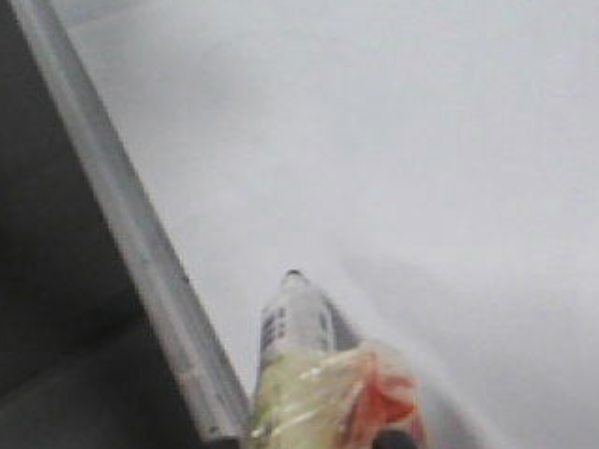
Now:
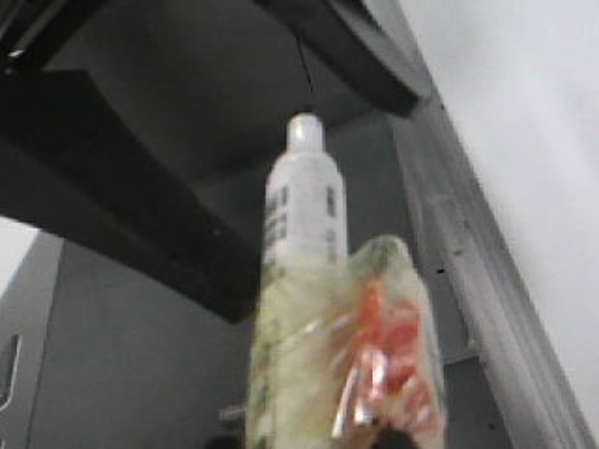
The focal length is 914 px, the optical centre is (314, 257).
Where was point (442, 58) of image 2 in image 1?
[179, 235]
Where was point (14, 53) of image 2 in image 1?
moved
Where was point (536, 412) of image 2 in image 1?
out of view
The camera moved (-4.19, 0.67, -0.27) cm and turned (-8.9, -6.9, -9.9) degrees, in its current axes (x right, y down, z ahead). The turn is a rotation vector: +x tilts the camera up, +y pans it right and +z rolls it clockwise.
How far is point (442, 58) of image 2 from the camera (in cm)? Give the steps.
In image 1: (179, 235)
Lens distortion: small
Without the rotation = (179, 235) rotated by (8.9, 6.9, 9.9) degrees = (306, 79)
Disparity in x = 306 - 442 = -136 px
Pixels from centre = 306 - 314 = -8 px
Depth = (focal length · move right - pixels from centre · move ahead) / disparity = (914 · (-4.19) - (-8) · (-0.27)) / (-136) = (-3829.66 - 2.16) / (-136) = -3831.82 / (-136) = 28.2 cm
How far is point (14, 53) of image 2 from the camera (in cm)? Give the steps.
In image 1: it moved, so can't triangulate
Depth ≈ 18.1 cm
